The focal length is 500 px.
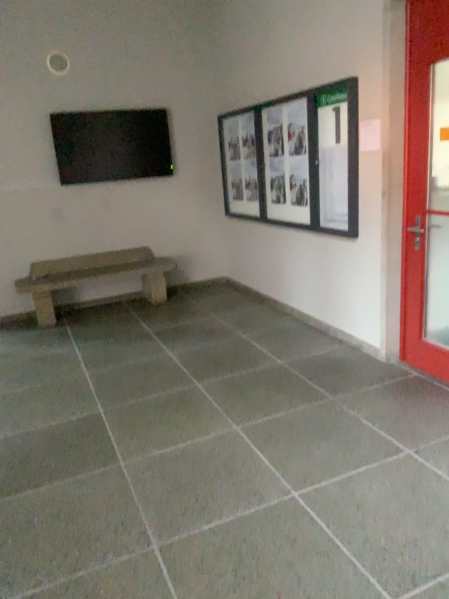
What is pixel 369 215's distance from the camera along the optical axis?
3592 mm

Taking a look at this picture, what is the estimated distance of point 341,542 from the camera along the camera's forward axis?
2.05m

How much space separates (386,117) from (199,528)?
106 inches

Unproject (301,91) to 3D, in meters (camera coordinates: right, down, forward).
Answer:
(0.64, -1.65, 4.08)

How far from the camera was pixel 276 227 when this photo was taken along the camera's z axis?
4875 millimetres

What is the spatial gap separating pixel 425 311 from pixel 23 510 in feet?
8.83

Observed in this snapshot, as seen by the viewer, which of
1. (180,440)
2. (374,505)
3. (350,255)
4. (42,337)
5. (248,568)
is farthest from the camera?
(42,337)

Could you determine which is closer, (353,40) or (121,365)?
(353,40)

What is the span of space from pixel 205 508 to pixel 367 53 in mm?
2961

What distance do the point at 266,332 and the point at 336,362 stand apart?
0.88m

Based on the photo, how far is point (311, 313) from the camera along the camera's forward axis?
15.0 feet

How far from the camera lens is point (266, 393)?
11.1 ft

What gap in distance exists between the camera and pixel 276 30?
429 centimetres

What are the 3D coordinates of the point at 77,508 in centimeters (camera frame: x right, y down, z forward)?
(-70, 103, 239)

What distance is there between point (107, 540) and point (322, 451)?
117 centimetres

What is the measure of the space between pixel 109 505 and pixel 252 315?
2.79 m

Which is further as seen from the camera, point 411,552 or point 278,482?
point 278,482

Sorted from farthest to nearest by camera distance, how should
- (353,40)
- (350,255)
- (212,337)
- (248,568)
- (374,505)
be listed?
(212,337) → (350,255) → (353,40) → (374,505) → (248,568)

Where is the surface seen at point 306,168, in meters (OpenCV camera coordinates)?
(0.71, -1.06, 4.25)

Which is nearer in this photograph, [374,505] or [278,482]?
[374,505]

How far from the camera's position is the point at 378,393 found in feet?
10.6

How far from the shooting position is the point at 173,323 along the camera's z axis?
16.2 ft

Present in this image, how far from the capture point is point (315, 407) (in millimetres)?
3133
